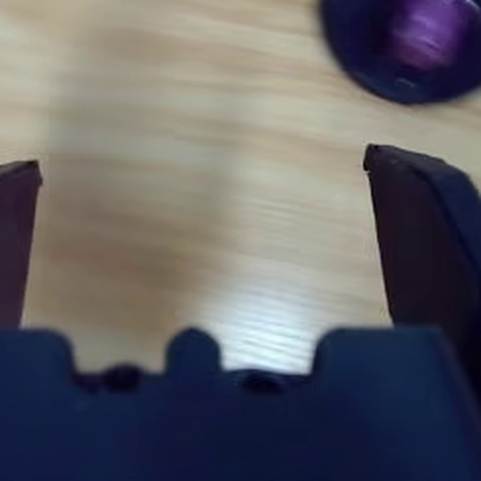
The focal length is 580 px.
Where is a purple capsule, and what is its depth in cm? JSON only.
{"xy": [434, 16], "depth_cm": 25.7}
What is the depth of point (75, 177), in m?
0.29
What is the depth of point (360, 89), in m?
0.30
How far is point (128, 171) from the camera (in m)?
0.29
